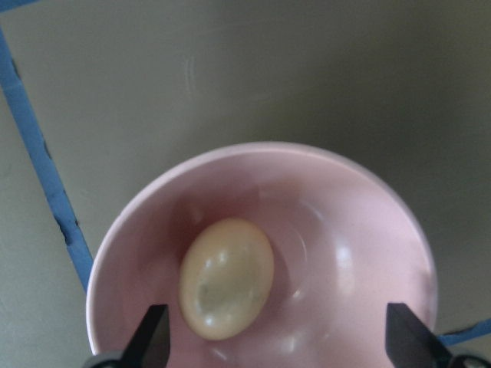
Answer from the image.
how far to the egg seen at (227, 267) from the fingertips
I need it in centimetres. approx. 3.0 cm
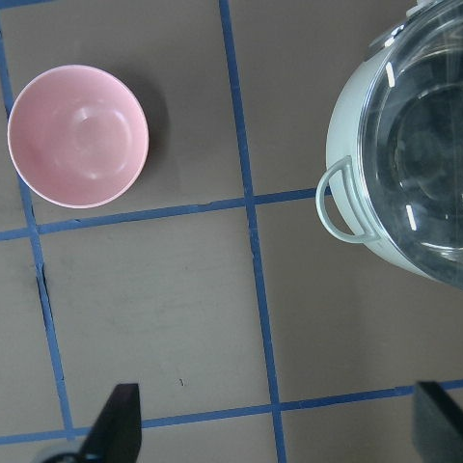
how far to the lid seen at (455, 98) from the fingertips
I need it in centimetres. approx. 38.2 cm
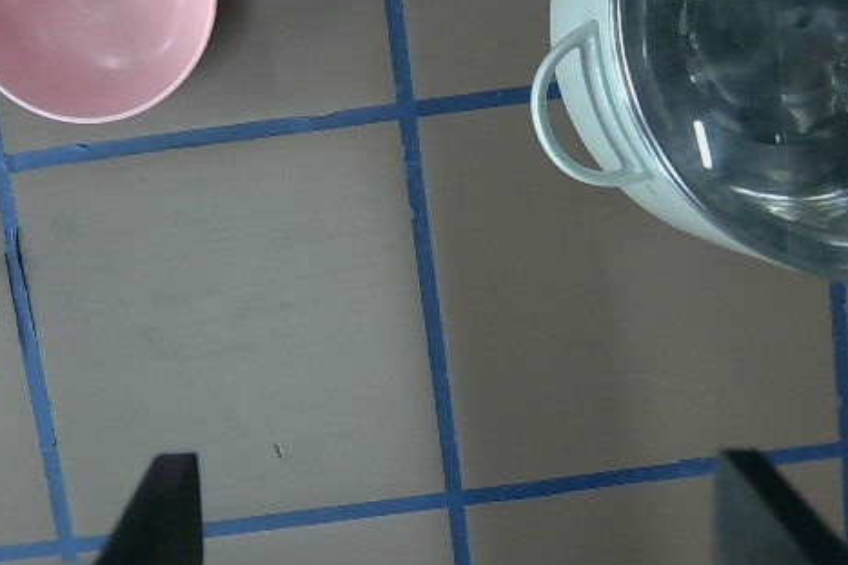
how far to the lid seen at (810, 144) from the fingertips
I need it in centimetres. approx. 35.1 cm
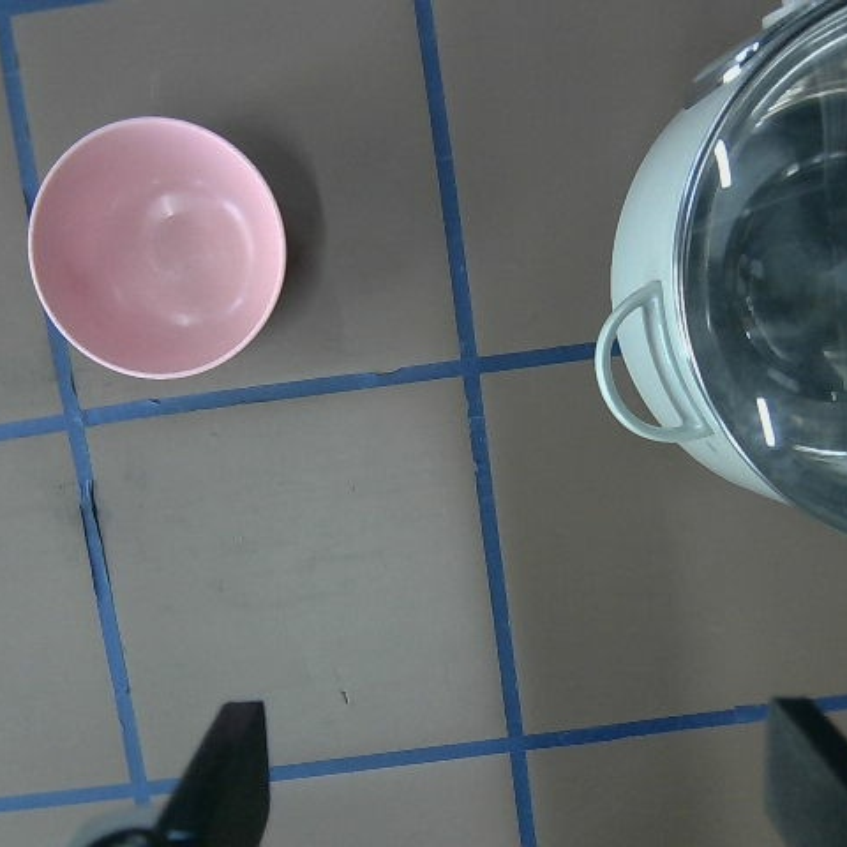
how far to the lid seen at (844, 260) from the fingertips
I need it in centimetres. approx. 35.8 cm
